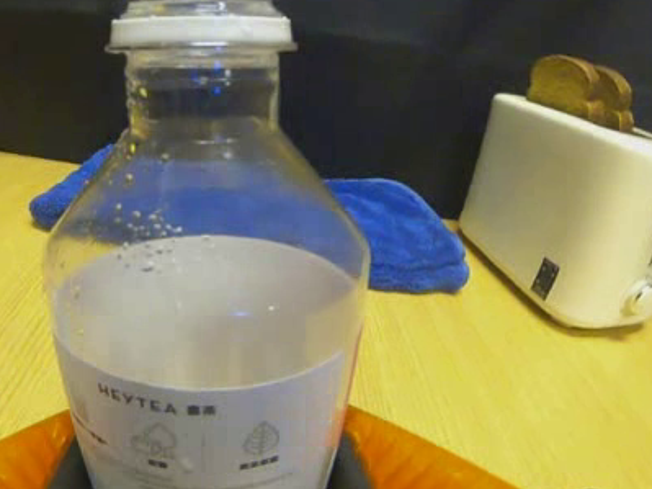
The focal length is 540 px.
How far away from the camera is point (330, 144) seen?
0.482 meters

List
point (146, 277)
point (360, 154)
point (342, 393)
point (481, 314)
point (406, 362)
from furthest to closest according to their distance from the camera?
point (360, 154)
point (481, 314)
point (406, 362)
point (342, 393)
point (146, 277)

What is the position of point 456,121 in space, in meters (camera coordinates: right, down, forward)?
(0.131, -0.130, 0.482)

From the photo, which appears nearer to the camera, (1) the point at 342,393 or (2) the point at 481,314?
(1) the point at 342,393

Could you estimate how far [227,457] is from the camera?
0.085m

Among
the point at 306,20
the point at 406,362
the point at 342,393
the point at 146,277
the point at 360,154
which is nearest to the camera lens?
the point at 146,277

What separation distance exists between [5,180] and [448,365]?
0.405m

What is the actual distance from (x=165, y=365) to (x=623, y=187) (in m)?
0.320

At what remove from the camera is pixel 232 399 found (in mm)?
80

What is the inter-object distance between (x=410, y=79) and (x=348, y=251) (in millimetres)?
407

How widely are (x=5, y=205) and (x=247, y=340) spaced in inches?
14.70

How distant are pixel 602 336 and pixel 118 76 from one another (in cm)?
48.0

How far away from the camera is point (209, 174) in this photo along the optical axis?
0.085 metres

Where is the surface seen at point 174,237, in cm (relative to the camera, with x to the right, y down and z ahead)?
(-2.4, -0.1, 7.9)

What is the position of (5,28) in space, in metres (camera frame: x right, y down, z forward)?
(-0.296, -0.230, 0.380)

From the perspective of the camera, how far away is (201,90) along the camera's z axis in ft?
0.266

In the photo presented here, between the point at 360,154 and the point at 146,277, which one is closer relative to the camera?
the point at 146,277

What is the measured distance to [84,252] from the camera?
0.080 meters

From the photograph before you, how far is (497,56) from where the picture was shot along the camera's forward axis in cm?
45.1

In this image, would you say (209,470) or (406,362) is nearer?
(209,470)

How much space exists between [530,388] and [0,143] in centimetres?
53.3

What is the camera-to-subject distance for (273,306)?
0.081 meters

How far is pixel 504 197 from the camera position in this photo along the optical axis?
423mm
